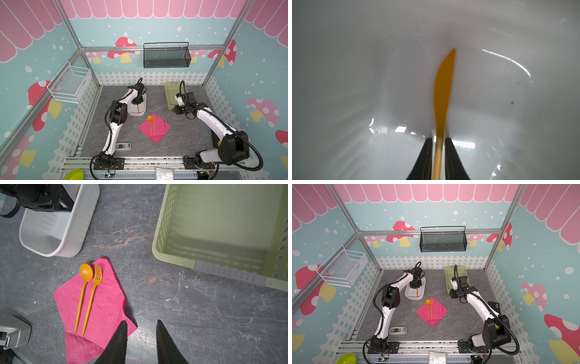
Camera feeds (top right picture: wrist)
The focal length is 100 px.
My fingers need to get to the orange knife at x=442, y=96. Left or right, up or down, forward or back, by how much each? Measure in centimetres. 0.5 to the right / 4.2 up / 1.2 forward
